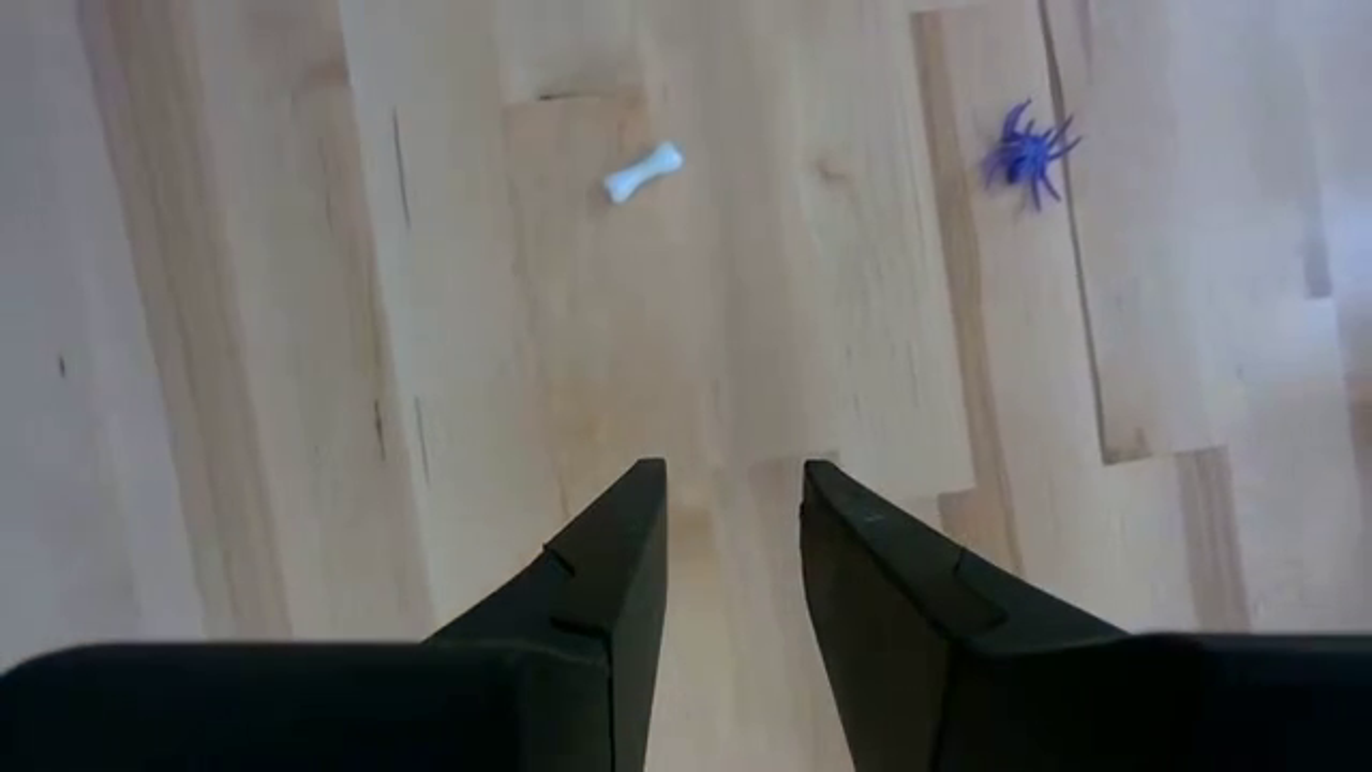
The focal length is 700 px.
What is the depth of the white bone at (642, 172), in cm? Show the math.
True size: about 2.5 cm
Endpoints: (609, 192), (678, 152)
Size in the image = sqrt((678 - 609)^2 + (192 - 152)^2) = 80 px
Distance from the camera = focal length * true size / size in the image = 700 * 2.5 / 80 = 21.9 cm
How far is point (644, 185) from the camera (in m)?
0.217
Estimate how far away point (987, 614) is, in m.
0.062
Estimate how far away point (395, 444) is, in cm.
21.4
